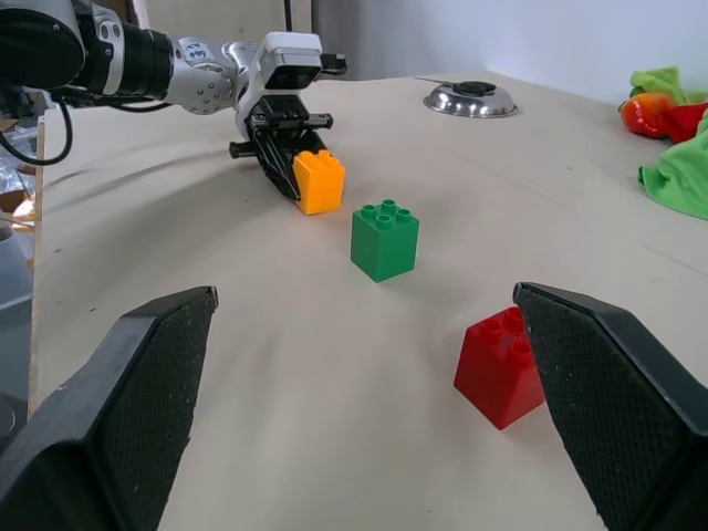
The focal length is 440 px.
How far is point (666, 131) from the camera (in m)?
0.554
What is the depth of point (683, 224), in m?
0.387
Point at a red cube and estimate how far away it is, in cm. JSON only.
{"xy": [503, 371], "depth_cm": 19.0}
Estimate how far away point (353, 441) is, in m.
0.205
